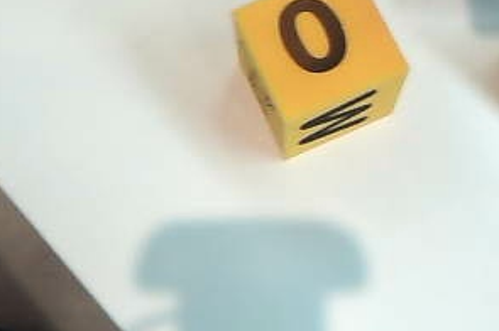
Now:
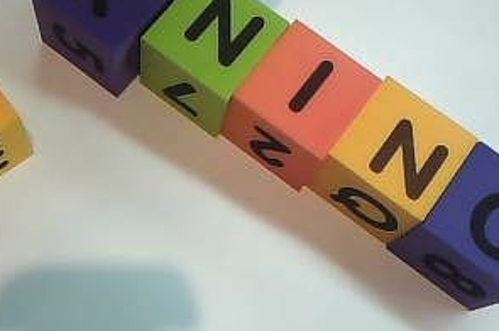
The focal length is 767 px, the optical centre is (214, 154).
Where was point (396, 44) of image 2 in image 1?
out of view
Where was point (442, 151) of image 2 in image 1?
out of view
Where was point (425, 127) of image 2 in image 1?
out of view
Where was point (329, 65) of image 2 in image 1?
out of view
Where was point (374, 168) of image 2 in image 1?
out of view
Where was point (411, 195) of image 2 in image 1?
out of view
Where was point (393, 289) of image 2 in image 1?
out of view
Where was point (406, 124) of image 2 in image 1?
out of view
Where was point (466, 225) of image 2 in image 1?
out of view
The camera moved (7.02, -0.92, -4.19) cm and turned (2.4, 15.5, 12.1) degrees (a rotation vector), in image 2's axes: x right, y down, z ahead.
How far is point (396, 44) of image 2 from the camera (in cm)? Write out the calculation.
Same point in image 1: out of view, so can't triangulate
Depth by eye ~ 41.7 cm
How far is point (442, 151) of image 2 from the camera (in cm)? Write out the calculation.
Same point in image 1: out of view, so can't triangulate
Depth by eye ~ 32.6 cm
